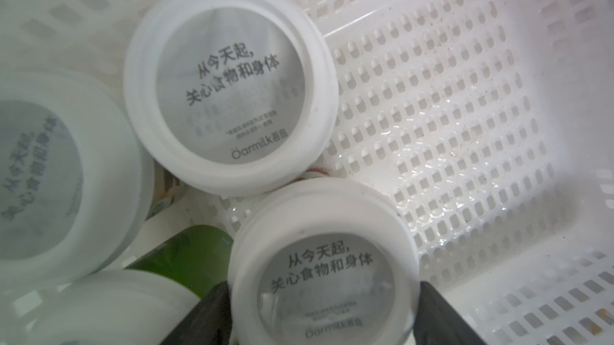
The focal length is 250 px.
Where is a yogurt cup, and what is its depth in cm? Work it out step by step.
Location: (232, 86)
Edge pixels: (157, 160), (304, 13)
Apparent size = √((304 - 157)² + (160 - 13)²) = 208 px
Real size ≈ 6.6 cm
Depth = focal length · real size / apparent size = 250 · 6.6 / 208 = 7.9 cm
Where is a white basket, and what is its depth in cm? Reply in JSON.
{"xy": [509, 43], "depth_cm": 17.0}
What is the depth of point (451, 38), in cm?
16.8
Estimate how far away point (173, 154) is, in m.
0.082
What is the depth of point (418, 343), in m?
0.089
